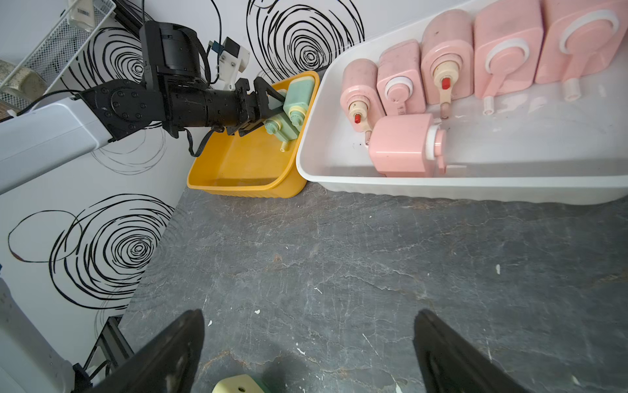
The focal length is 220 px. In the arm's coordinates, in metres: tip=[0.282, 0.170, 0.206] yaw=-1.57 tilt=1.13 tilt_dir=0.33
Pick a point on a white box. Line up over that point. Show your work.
White box: at (476, 190)
Going straight down, the gripper lands at: (412, 335)
Offset right in the image: about 0.093 m
Offset up in the image: about 0.105 m
Image right, in the arm's axes = (cos(yaw), sin(yaw)) = (cos(-1.57), sin(-1.57)) = (0.001, -1.000)
Image up, in the arm's axes = (-sin(yaw), cos(yaw)) = (1.000, 0.001)
Move = offset right * image right + offset up * image up = 0.093 * (0.001, -1.000) + 0.105 * (1.000, 0.001) = (0.105, -0.093) m
New position = tip + move = (0.282, 0.170) + (0.105, -0.093) = (0.387, 0.077) m
Distance to move = sqrt(0.105^2 + (-0.093)^2) = 0.140 m
Lined up already (within 0.02 m)? 0.140 >= 0.02, so no
